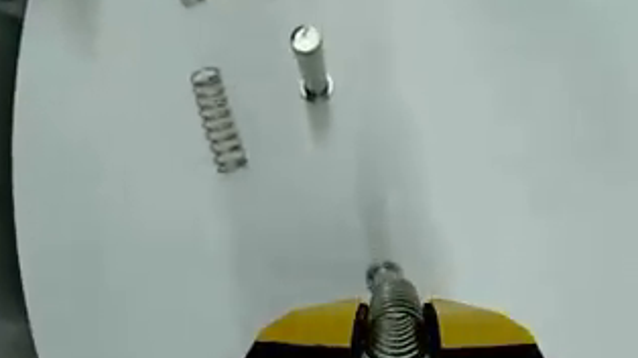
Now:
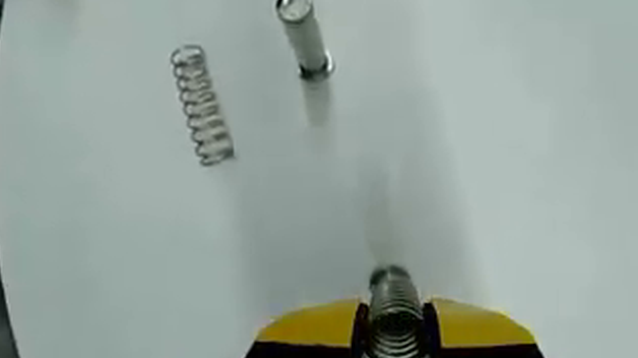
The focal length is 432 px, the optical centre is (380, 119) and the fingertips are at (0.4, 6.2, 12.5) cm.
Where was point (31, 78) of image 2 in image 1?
[53, 95]
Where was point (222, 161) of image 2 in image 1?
[236, 169]
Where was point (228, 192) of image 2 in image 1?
[237, 199]
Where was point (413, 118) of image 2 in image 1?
[403, 136]
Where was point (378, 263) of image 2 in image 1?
[373, 263]
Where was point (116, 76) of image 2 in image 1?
[137, 92]
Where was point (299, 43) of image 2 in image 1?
[306, 69]
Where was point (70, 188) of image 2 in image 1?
[90, 193]
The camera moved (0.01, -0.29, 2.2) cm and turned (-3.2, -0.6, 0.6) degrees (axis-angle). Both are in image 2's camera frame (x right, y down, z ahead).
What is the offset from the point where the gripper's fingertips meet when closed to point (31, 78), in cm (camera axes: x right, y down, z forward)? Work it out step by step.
Same point in image 1: (53, 95)
Lens distortion: too large to triangulate
Depth ≈ 17.9 cm
Right of the camera ≈ -19.2 cm
Down from the camera ≈ -2.3 cm
From the fingertips = (right, down, depth) − fingertips = (-19.2, -2.3, 17.9) − (0.4, 6.2, 12.5) = (-19.6, -8.5, 5.4) cm
Between the fingers? no
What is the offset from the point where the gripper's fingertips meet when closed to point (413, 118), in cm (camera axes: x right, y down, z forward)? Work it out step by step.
Same point in image 1: (403, 136)
Lens distortion: small
Without the rotation = (403, 136) rotated by (3.2, 0.6, -0.6) degrees = (408, 112)
Shift in y = 112 − 118 = -6 px, too small to triangulate
Depth ≈ 17.9 cm
Right of the camera = (x − centre x) × depth / focal length = (413 − 380) × 17.9 / 432 = 1.4 cm
Down from the camera = (y − centre y) × depth / focal length = (118 − 119) × 17.9 / 432 = 0.0 cm
From the fingertips = (right, down, depth) − fingertips = (1.4, 0.0, 17.9) − (0.4, 6.2, 12.5) = (1.0, -6.2, 5.4) cm
Between the fingers? no
